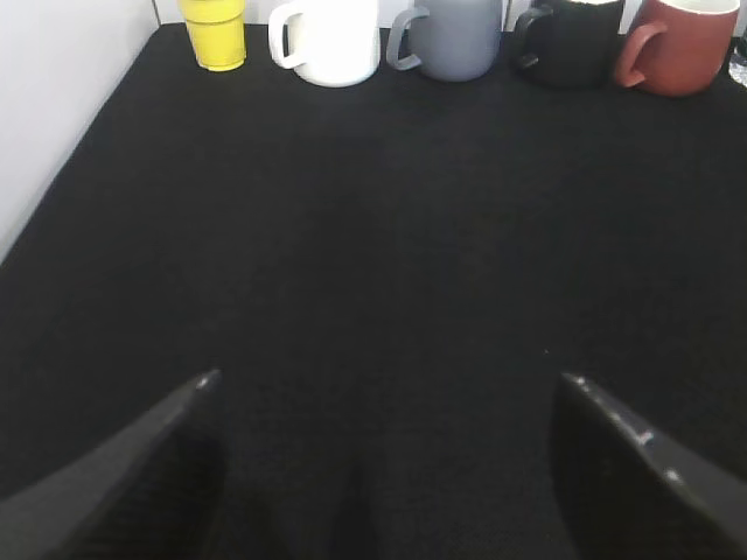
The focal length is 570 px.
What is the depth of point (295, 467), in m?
0.29
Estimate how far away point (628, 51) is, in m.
0.49
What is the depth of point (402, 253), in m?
0.39
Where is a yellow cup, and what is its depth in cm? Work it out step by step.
Position in the image: (216, 30)
Edges: (189, 36), (244, 36)
Size in pixels = 244 - 189 = 55 px
Real size: about 5.1 cm
Distance from the camera = focal length * real size / size in pixels = 570 * 5.1 / 55 = 52.9 cm
